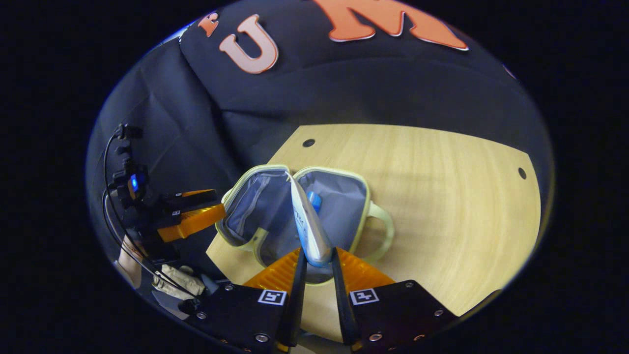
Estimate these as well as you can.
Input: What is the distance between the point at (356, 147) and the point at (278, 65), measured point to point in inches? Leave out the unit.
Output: 16.9
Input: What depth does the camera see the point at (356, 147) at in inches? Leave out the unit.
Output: 20.5
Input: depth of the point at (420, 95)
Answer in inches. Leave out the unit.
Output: 12.2
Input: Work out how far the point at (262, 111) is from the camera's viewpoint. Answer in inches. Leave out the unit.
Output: 24.7
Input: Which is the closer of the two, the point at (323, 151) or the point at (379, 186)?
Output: point at (379, 186)
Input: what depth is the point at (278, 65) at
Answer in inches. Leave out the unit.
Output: 15.1
